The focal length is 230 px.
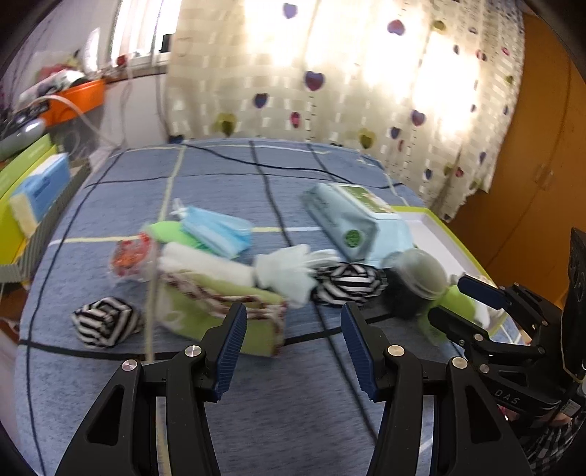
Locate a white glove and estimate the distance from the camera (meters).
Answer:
[289,271], 0.196 meters

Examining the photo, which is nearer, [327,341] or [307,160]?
[327,341]

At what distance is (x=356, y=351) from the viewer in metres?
0.087

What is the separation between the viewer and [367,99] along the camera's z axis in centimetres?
56.4

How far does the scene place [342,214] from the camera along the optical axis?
0.287m

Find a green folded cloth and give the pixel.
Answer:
(220, 311)

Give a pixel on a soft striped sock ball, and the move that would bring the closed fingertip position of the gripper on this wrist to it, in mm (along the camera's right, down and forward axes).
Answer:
(106, 326), offset (-150, 28, -2)

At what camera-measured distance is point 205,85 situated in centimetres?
39.4

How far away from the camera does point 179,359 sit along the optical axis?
0.221 ft

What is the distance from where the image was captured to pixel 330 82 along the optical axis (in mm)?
499

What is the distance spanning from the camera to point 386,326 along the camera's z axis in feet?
0.738

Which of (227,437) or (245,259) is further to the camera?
(245,259)

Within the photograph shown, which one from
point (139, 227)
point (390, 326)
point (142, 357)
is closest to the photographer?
point (142, 357)

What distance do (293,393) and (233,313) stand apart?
0.108 m

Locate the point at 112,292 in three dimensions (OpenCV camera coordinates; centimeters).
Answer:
(-18.5, 4.5, 17.5)

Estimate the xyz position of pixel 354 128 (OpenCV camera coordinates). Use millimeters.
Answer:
(199, -385, 632)

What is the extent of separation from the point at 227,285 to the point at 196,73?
488 millimetres

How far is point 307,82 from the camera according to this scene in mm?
514

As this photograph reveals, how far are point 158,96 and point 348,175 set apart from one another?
1.809 ft

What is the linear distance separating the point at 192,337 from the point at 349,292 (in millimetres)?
151
